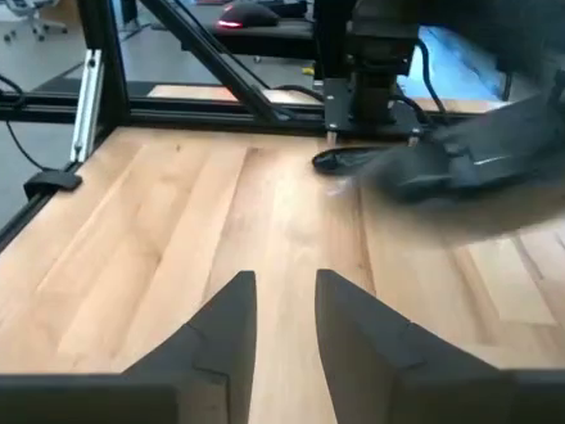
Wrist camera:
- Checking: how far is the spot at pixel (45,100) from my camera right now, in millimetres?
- approx. 615 mm
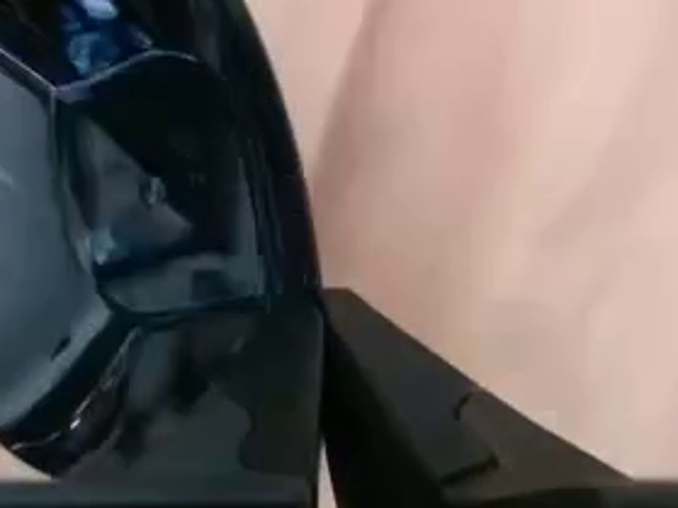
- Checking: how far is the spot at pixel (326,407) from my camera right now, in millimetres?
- approx. 86 mm
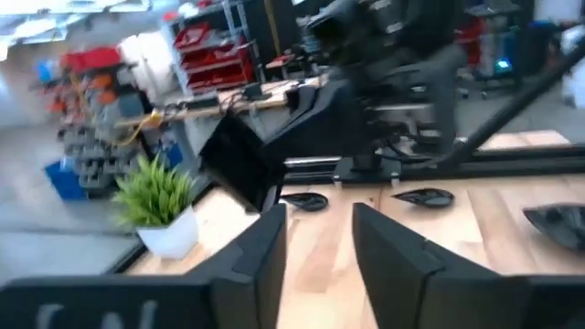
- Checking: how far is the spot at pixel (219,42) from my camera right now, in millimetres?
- approx. 4608 mm
